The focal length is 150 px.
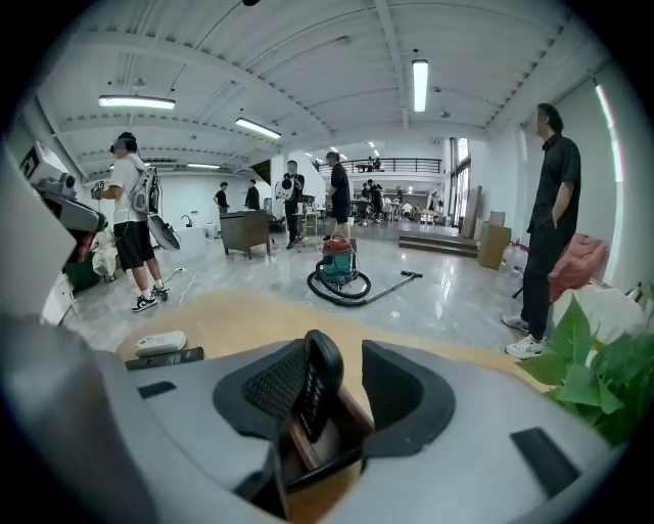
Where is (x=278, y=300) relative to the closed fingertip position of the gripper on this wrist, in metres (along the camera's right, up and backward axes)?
(-0.144, -0.055, -0.333)

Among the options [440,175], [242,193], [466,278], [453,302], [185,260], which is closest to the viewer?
[453,302]

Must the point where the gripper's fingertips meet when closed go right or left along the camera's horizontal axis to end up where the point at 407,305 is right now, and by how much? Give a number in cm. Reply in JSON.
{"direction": "right", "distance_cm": 64.2}

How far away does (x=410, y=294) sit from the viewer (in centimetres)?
132.6

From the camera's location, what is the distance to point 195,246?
99.42 inches

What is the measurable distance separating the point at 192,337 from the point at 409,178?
6606mm

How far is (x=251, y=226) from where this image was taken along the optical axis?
2.209 meters

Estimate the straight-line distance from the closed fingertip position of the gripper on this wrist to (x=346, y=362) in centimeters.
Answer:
19.1

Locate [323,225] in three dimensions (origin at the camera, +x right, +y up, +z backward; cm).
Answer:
(-17.0, 109.7, -434.5)

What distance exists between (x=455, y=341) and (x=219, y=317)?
3.970 feet

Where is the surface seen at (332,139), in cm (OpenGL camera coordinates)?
(8.5, 325.2, -341.0)

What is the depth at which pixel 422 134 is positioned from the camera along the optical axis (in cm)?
251.2

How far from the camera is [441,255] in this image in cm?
254.7

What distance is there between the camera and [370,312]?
1.099 metres

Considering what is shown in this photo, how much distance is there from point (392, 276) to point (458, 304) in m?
0.740

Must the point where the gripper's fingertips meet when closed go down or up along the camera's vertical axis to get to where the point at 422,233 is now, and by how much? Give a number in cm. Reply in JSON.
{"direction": "up", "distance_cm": 77.6}

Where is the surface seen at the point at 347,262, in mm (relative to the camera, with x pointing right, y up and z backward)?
(178, 14, -1472)

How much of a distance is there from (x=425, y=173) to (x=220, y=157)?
281.61 inches

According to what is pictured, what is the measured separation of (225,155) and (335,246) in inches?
220.21

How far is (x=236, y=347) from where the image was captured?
0.265 m

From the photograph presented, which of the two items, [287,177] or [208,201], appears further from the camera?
[208,201]

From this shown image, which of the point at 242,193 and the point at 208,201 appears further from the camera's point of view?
the point at 242,193

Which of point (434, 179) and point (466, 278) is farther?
point (434, 179)

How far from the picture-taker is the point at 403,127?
2.599 meters

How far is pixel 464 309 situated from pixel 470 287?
57.8 centimetres

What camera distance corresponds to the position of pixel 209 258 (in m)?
2.378

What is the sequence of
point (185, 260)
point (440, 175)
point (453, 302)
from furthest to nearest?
point (440, 175) → point (185, 260) → point (453, 302)
